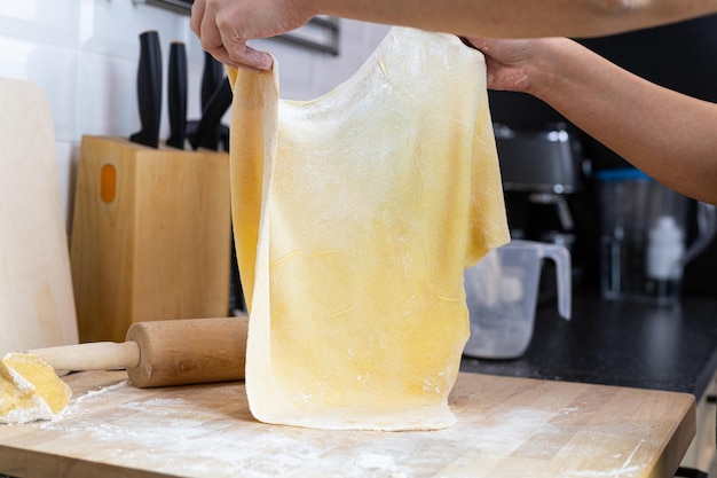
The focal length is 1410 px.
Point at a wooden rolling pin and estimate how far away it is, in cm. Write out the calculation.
Location: (164, 353)
Endpoints: (26, 351), (244, 346)
Size in pixels = √((244 − 26)² + (351 − 346)²) = 218 px
Actual size ≈ 20.8 cm
Depth = focal length × actual size / size in pixels = 1410 × 20.8 / 218 = 134.5 cm
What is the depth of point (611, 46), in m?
2.243
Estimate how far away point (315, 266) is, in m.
1.331
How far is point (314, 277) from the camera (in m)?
1.330
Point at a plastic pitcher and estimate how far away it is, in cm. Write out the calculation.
Location: (511, 297)
Endpoints: (472, 355), (545, 243)
Size in pixels = √((545 − 472)² + (355 − 243)²) = 134 px
Actual size ≈ 15.6 cm
Depth = focal length × actual size / size in pixels = 1410 × 15.6 / 134 = 164.1 cm
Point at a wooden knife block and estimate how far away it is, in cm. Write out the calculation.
Location: (148, 235)
Endpoints: (120, 341), (162, 148)
Size in pixels = √((162 − 120)² + (341 − 148)²) = 198 px
Actual size ≈ 20.8 cm
Depth = focal length × actual size / size in pixels = 1410 × 20.8 / 198 = 148.1 cm
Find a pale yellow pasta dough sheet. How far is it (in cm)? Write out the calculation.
Location: (364, 234)
Endpoints: (333, 426), (399, 28)
Size in pixels = √((399 − 333)² + (426 − 28)²) = 403 px
Actual size ≈ 38.1 cm
Depth = focal length × actual size / size in pixels = 1410 × 38.1 / 403 = 133.3 cm
